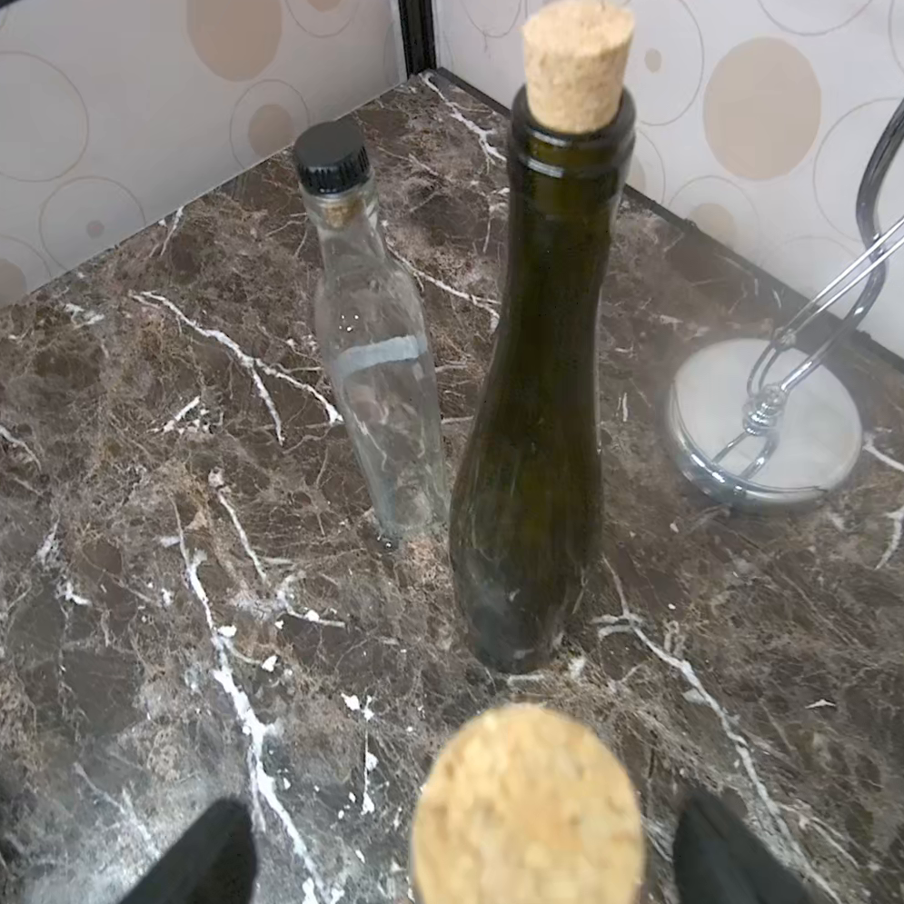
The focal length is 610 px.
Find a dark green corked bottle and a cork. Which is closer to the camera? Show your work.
Dark green corked bottle: at (523, 522), depth ≈ 23.7 cm
Cork: at (578, 34), depth ≈ 11.8 cm
Comparison: 11.8 < 23.7
Answer: cork
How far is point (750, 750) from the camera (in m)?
0.37
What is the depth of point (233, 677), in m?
0.41
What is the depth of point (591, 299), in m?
0.17
